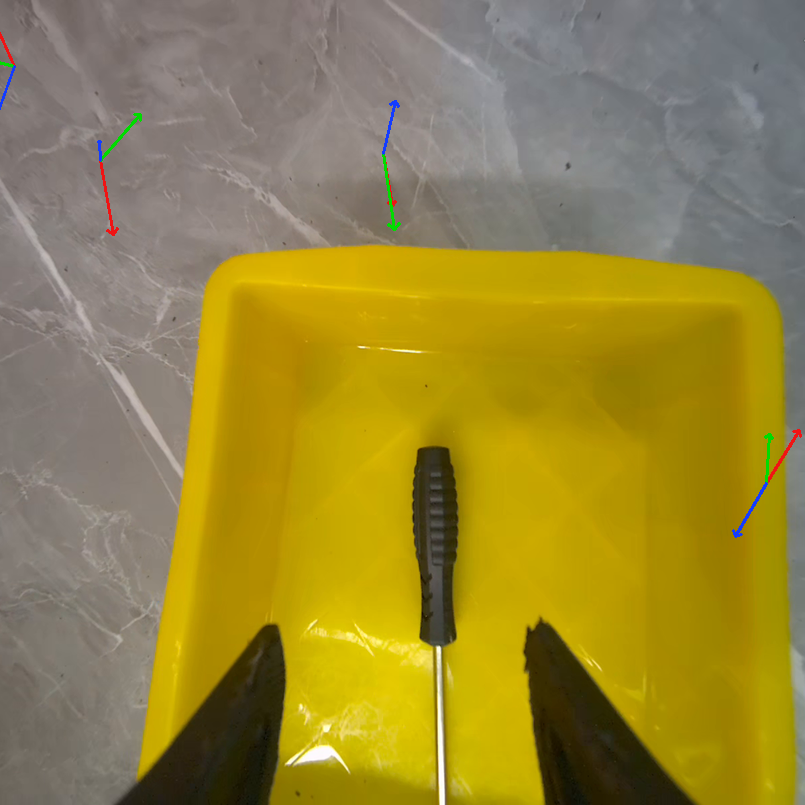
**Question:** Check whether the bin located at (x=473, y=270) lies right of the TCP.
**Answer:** yes

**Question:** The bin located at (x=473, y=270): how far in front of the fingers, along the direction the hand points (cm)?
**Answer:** The remaining forward travel before the fingers are even with the bin located at (x=473, y=270) is 8.5cm.

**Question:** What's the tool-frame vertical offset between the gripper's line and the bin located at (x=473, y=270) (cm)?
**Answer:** In the tool frame, the up-or-down offset from the tool line to the bin located at (x=473, y=270) is 5.7cm up.

